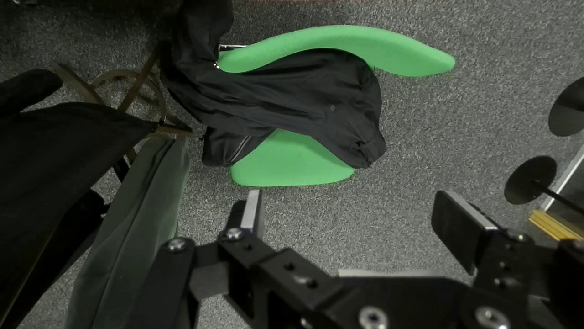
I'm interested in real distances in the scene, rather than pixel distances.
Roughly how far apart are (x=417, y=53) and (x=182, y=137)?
980 millimetres

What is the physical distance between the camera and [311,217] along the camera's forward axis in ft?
5.69

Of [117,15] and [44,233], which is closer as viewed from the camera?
[44,233]

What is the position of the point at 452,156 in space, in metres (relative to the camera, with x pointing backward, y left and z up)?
(-1.735, -0.920, 0.042)

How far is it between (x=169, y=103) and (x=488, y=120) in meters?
1.61

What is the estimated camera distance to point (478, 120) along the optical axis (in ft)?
5.44

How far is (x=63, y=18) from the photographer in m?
1.08

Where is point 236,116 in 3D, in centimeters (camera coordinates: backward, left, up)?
(-85.3, 13.8, 13.1)

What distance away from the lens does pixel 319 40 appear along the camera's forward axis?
2.118 feet

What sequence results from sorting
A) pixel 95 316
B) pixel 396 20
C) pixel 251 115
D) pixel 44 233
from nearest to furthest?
pixel 95 316 < pixel 44 233 < pixel 251 115 < pixel 396 20

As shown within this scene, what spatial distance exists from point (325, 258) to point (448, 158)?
918 mm

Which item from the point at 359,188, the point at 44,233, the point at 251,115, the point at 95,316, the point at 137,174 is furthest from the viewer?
the point at 359,188

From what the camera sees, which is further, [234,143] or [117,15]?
[117,15]

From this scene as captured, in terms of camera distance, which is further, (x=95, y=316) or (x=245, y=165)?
(x=245, y=165)

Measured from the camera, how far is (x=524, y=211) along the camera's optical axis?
2.09 m

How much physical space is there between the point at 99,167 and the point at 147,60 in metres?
0.72

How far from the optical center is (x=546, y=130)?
5.866 feet

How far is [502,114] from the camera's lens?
1667 millimetres

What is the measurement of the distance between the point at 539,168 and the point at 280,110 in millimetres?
1906

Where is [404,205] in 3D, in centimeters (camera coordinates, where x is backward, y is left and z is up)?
(-184.1, -69.4, -24.3)

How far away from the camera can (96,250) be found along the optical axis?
473 mm

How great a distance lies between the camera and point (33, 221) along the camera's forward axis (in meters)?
0.49

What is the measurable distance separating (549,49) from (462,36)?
510mm
